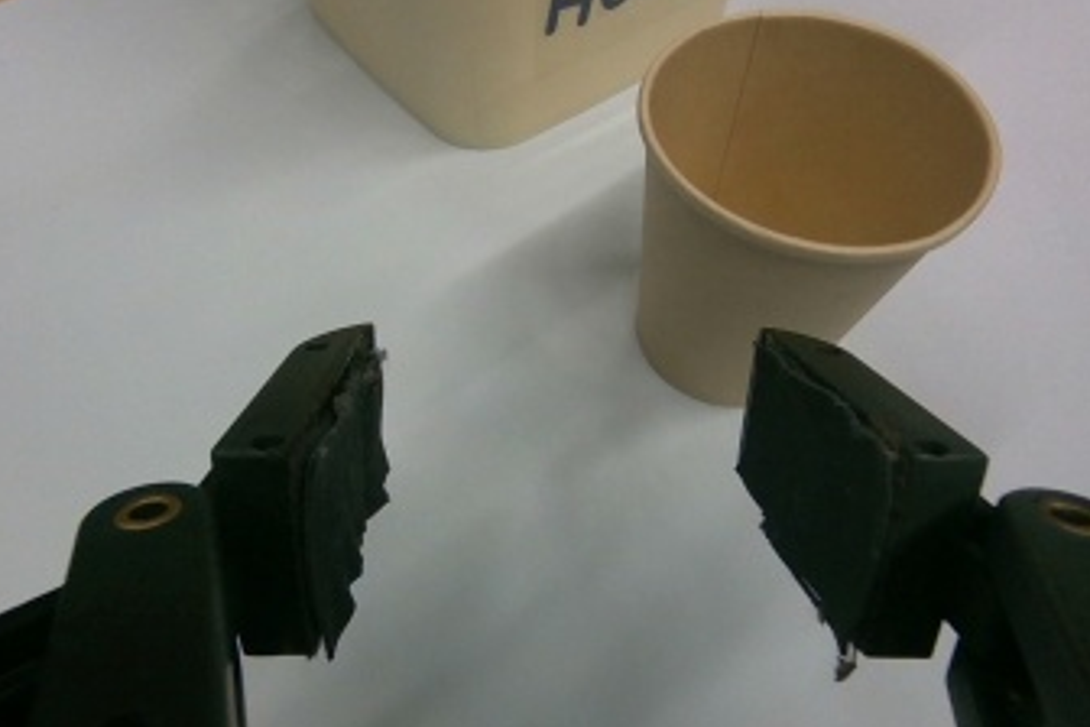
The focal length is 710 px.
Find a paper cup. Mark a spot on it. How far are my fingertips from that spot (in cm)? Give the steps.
Where the fingertips would meet: at (559, 404), depth ≈ 11.4 cm
Paper cup: at (822, 134), depth ≈ 18.1 cm
Ahead = object depth - fingertip depth = 18.1 - 11.4 = 6.7 cm
Right of the fingertips ≈ 7.4 cm
Down from the fingertips ≈ -6.5 cm
Distance = √(ahead² + right² + down²) = √(6.7² + 7.4² + (-6.5)²) = 11.9 cm
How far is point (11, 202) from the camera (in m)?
0.257
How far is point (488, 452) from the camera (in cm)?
19.8
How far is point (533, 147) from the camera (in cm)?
25.9
